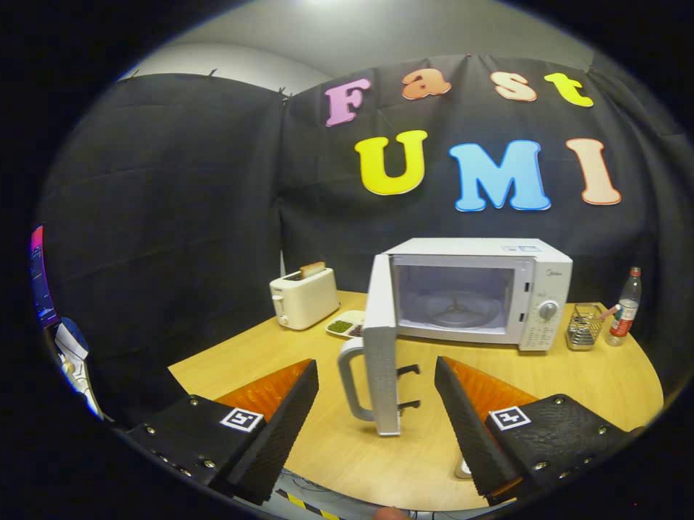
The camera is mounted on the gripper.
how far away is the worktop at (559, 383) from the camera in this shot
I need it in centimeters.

23.8 cm

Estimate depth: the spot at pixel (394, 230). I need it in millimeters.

920 mm

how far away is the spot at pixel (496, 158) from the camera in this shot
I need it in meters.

0.653 m

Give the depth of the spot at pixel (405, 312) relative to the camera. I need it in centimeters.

59.5 cm

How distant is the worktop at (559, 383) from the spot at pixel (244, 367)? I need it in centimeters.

71.1 cm

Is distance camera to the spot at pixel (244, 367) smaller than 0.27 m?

No

